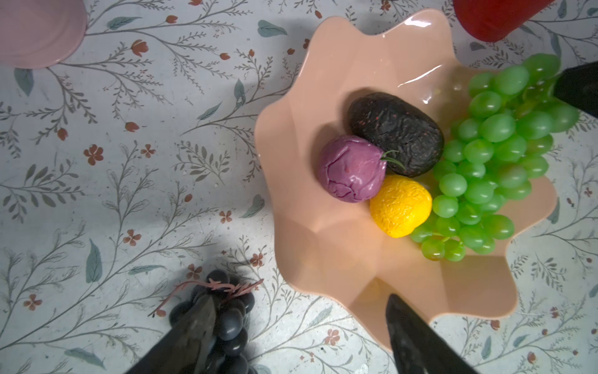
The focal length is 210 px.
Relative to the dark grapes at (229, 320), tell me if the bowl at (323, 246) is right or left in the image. right
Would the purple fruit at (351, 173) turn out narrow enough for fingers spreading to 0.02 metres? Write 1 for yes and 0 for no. 0
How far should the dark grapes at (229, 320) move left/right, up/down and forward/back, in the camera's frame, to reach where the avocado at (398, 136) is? 0.132 metres right, 0.125 metres up, 0.034 metres forward
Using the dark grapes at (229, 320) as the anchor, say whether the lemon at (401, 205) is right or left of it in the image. right
